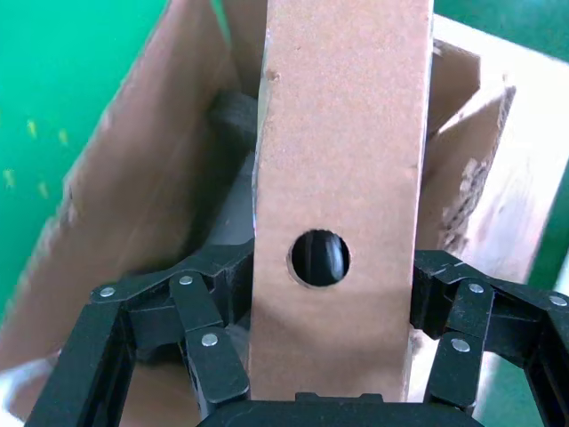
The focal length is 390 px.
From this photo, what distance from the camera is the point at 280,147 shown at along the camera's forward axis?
120mm

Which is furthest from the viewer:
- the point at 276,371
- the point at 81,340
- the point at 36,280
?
the point at 36,280

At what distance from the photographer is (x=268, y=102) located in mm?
120

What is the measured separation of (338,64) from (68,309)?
1.117 feet

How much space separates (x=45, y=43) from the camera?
21.18 inches

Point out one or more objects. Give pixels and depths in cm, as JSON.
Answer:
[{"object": "box", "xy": [335, 178], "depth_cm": 11.9}]

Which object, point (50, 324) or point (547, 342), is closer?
point (547, 342)

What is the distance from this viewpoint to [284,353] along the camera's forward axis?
12.2cm

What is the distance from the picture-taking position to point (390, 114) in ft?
0.38

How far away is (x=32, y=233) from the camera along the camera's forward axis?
1.745ft

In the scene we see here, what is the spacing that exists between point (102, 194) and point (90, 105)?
26.6 centimetres

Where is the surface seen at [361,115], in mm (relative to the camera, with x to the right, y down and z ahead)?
(23, -30, 118)

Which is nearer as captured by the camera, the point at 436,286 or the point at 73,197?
the point at 436,286

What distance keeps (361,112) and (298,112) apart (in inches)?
0.76

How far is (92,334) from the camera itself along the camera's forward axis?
0.09 meters

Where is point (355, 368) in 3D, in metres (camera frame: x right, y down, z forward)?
(0.022, 0.049, 0.120)

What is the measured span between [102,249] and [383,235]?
323mm

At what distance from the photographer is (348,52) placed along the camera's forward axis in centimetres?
11.8
